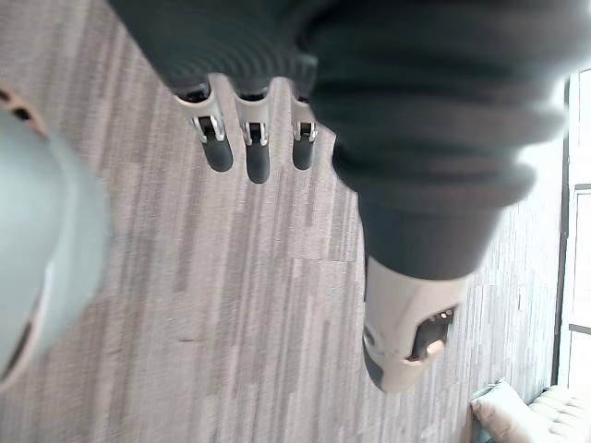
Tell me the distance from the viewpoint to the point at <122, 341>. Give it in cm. 51.8
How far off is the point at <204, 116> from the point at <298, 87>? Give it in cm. 6.8
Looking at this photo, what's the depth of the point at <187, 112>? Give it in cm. 12.7
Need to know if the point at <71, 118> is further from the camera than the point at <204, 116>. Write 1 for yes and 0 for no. 1
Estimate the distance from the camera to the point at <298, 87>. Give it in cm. 8.2
